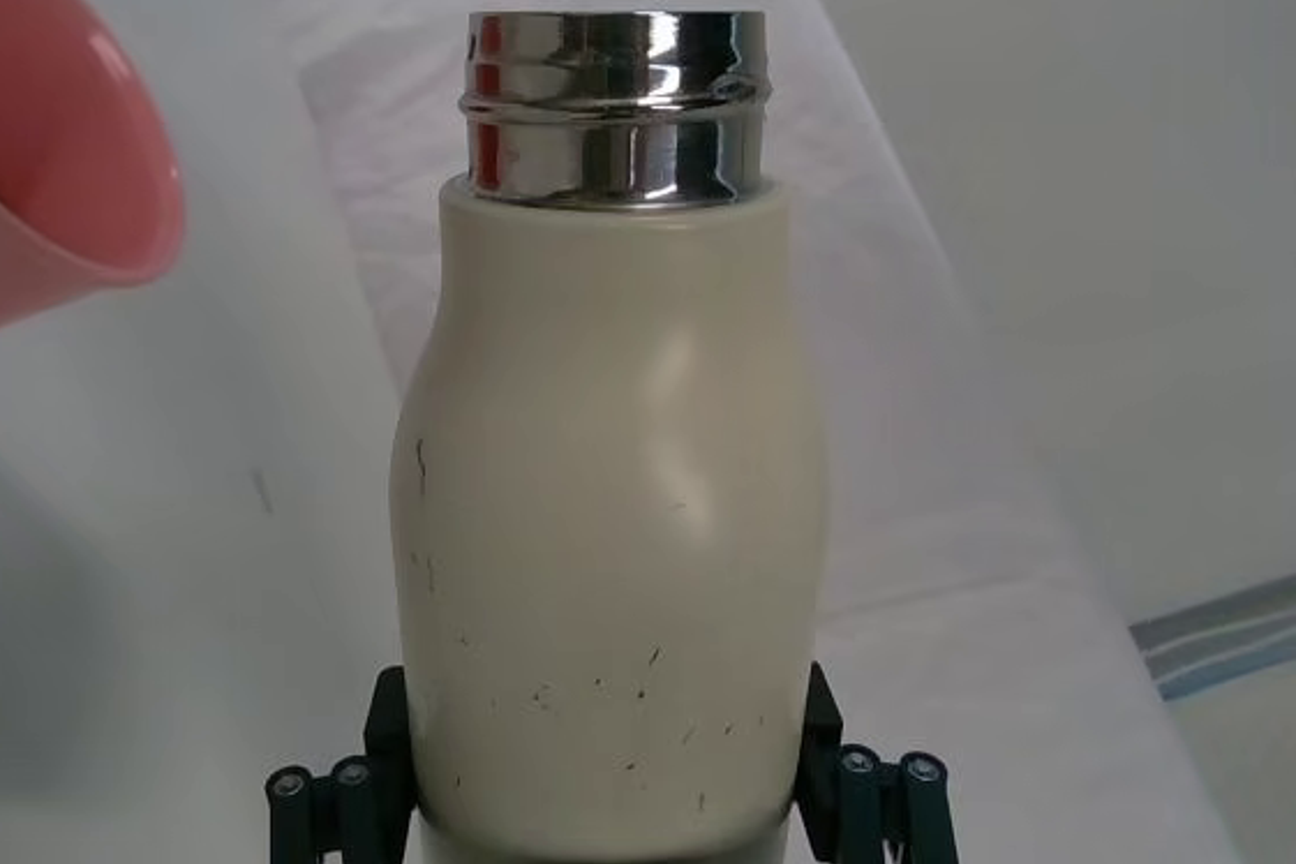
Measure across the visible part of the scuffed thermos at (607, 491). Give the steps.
Physical size ≈ 11.8 cm
Endpoints: (607, 12), (607, 862)
Size in pixels = 862 − 12 = 850 px
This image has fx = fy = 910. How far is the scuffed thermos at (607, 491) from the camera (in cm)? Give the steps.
Distance from the camera = focal length × physical size / size in pixels = 910 × 11.8 / 850 = 12.6 cm
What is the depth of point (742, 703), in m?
0.13
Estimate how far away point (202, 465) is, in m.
0.30
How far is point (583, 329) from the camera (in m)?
0.11
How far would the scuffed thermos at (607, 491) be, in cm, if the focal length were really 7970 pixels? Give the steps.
Distance from the camera = focal length × physical size / size in pixels = 7970 × 11.8 / 850 = 110.6 cm
